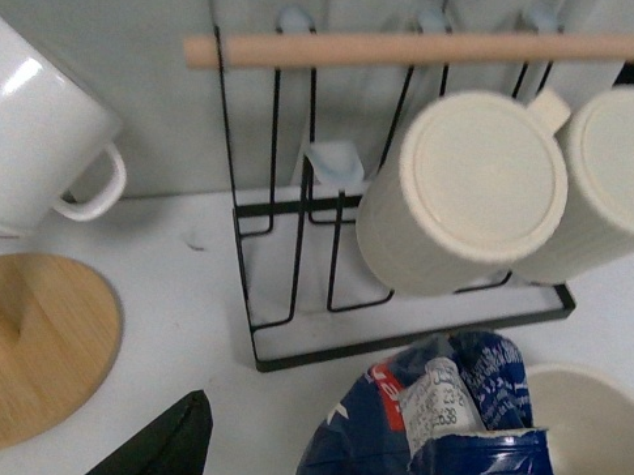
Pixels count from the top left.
### How big is the sideways gap from the hand to the milk at 458,462, and which way?
0.3 in to the right.

### Where's the mug rack at 439,56 relative to you, gripper frame, all three ways?
0.9 in to the right / 1.6 in up / 7.2 in forward.

